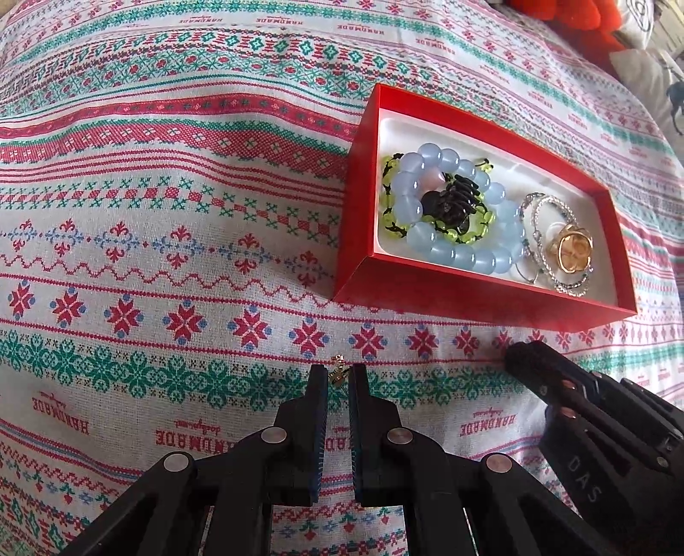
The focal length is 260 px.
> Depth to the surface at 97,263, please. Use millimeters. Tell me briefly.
About 102 mm from the camera.
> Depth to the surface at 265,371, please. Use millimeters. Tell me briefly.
About 117 mm from the camera.
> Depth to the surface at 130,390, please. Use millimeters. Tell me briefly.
About 97 mm from the camera.
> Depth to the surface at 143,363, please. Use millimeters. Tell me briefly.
About 102 mm from the camera.
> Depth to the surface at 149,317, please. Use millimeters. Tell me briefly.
About 107 mm from the camera.
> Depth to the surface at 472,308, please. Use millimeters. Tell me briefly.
About 130 mm from the camera.
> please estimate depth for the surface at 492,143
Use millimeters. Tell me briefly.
Maybe 142 mm.
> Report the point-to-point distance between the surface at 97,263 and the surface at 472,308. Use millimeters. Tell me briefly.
Roughly 165 mm in a straight line.
